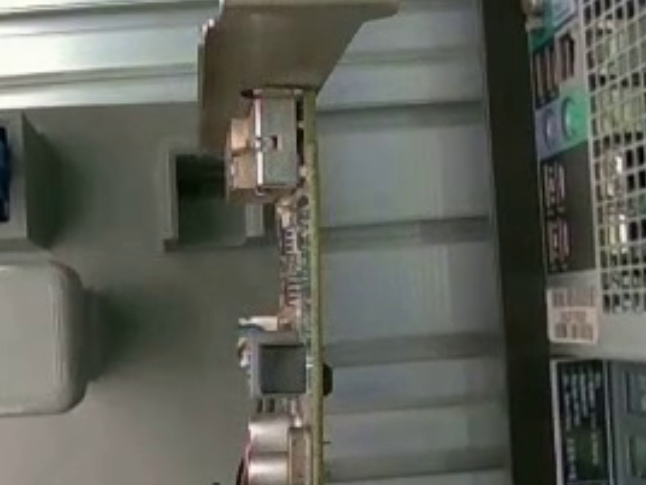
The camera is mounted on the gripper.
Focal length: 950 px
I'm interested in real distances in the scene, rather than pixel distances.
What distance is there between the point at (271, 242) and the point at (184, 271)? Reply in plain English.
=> The straight-line distance between the point at (271, 242) and the point at (184, 271) is 3.1 cm.
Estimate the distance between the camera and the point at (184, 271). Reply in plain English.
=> The point at (184, 271) is at a depth of 31.7 cm.
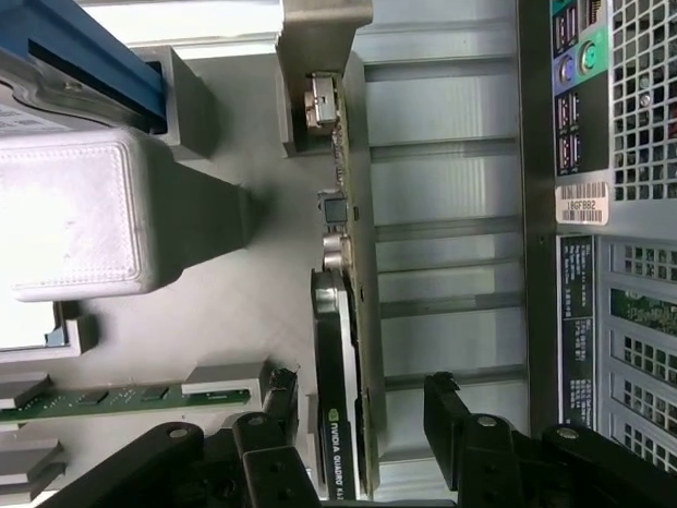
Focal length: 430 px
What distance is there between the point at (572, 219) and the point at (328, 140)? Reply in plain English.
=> The straight-line distance between the point at (572, 219) and the point at (328, 140) is 11.6 cm.
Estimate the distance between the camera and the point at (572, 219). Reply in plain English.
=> The point at (572, 219) is at a depth of 18.9 cm.
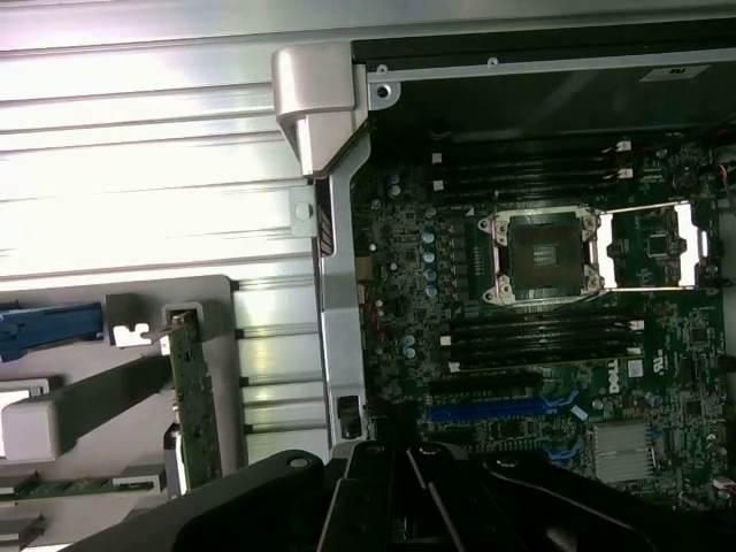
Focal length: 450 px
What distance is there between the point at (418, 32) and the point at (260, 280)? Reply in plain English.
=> The straight-line distance between the point at (418, 32) and the point at (260, 280) is 23.5 cm.
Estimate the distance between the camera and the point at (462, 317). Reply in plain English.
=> The point at (462, 317) is at a depth of 35.2 cm.
